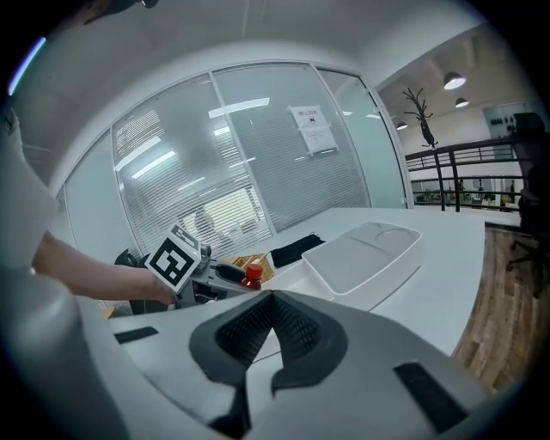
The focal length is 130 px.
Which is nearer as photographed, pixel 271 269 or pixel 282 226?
pixel 271 269

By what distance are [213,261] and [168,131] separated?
1.143 m

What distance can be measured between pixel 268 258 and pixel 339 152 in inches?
43.91

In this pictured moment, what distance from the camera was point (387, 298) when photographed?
0.194 m

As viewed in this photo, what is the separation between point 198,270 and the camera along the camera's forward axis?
0.180 m

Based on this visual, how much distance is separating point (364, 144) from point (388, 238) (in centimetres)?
143.6

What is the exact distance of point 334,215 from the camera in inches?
33.28

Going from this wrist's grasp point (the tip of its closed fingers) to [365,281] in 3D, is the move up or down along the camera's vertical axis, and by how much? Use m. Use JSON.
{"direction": "down", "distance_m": 0.044}

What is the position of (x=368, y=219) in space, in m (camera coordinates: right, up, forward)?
(0.455, 0.020, 0.559)

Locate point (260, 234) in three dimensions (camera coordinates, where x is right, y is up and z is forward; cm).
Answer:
(-10.9, -7.9, 96.8)

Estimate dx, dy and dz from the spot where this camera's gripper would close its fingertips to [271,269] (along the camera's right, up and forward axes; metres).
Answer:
(-0.006, -0.121, 0.371)

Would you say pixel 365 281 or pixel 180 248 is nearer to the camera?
pixel 180 248

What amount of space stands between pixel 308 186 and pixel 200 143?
893 mm

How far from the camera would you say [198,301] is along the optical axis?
18.9 centimetres

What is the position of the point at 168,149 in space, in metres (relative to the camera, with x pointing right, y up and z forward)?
(-0.793, 0.550, 0.731)

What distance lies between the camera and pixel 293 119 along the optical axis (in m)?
0.914

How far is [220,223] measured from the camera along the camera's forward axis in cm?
89.1

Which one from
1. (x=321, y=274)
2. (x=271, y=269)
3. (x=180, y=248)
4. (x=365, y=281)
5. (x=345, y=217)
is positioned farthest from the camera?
(x=345, y=217)

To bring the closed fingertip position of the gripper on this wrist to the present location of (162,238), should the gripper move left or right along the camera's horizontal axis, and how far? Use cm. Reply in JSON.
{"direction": "left", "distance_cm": 14.5}

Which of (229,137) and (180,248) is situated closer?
(180,248)

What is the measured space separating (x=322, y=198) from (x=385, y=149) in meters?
1.262

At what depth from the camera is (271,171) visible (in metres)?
0.927

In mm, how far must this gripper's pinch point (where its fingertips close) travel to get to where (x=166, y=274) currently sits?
149

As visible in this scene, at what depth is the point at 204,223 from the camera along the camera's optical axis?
0.865 meters

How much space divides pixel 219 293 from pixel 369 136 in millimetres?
1895

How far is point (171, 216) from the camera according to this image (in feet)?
2.624

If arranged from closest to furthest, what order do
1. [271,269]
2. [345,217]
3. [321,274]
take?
[321,274] → [271,269] → [345,217]
